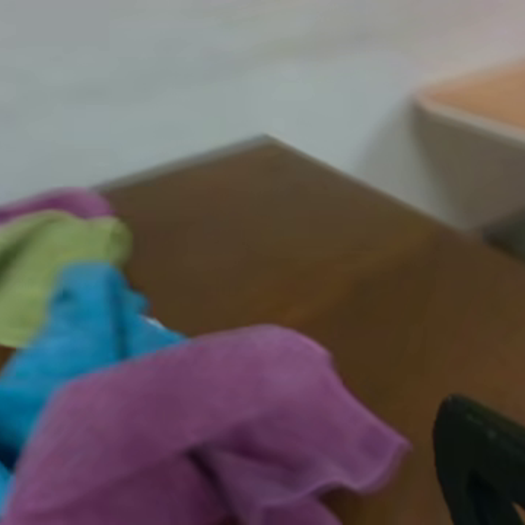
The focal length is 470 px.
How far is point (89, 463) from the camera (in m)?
0.255
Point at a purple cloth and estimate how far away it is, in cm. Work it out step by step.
Location: (207, 432)
Endpoints: (37, 425), (385, 425)
Size in pixels = 385 − 37 = 348 px
Actual size ≈ 23.0 cm
Distance = focal length × actual size / size in pixels = 470 × 23.0 / 348 = 31.1 cm
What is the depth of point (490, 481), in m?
0.078
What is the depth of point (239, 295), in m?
0.454
